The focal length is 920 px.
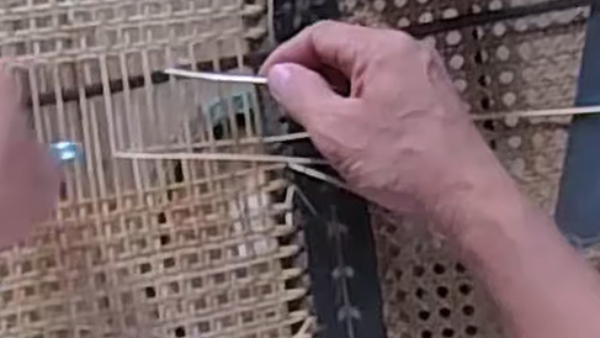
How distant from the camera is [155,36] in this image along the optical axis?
1.687ft

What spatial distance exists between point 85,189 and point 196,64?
0.091 m

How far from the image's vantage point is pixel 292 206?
533 mm

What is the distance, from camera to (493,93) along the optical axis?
510mm

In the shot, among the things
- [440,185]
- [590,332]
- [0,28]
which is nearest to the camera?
[590,332]

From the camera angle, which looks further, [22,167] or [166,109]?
[166,109]

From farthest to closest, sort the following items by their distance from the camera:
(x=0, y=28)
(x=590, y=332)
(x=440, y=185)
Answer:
1. (x=0, y=28)
2. (x=440, y=185)
3. (x=590, y=332)

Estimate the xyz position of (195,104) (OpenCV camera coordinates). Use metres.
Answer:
(-0.058, -0.036, 0.521)

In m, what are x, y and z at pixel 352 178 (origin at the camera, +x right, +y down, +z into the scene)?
(0.025, 0.004, 0.438)

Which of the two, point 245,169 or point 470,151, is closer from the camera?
point 470,151

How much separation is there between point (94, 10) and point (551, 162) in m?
0.264

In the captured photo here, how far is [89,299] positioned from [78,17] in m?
0.150

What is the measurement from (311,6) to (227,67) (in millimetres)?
59

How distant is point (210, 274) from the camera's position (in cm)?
52.4

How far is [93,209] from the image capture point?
1.655ft

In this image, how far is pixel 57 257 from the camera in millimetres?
500

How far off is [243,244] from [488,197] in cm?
16.7

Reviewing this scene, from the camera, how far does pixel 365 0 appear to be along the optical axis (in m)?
0.521

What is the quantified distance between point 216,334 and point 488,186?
19.0 centimetres

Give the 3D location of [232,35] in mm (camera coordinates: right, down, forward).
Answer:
(-38, -76, 527)

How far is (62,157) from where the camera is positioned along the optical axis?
0.481 meters

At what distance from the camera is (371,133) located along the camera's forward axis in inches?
17.02

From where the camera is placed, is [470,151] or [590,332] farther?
[470,151]
